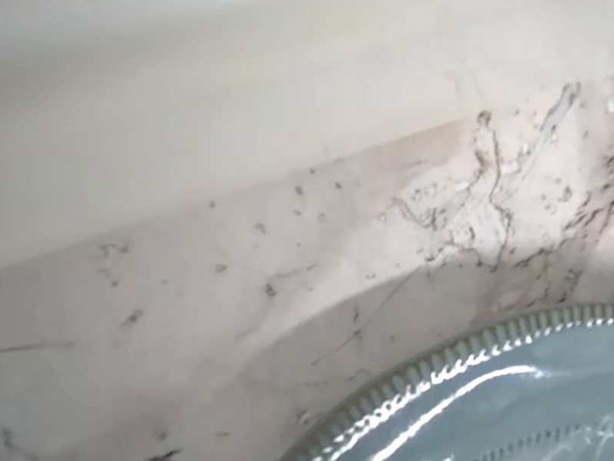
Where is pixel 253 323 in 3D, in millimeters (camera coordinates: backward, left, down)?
(-124, 12, 21)

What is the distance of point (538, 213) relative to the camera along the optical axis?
0.447ft

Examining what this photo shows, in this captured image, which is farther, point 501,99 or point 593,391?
point 501,99

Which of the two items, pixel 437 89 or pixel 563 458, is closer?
pixel 563 458

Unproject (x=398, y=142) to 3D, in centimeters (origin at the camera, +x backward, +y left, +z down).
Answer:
(-13.5, -2.4, -2.0)

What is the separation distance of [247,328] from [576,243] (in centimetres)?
9.1

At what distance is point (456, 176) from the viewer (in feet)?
0.444

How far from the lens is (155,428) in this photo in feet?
0.388

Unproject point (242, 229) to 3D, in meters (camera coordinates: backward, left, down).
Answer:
(-0.128, 0.015, 0.001)

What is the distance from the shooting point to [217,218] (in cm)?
12.8

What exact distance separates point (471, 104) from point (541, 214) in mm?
33

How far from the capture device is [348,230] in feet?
0.428

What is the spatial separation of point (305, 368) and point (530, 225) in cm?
7.0

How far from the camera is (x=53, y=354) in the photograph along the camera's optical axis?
0.119 meters

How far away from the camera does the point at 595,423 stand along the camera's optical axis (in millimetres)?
110

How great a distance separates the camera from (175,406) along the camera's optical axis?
119 mm

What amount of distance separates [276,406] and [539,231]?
0.270 ft

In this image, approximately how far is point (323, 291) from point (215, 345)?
0.094ft

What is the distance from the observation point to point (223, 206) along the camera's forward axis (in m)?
0.128
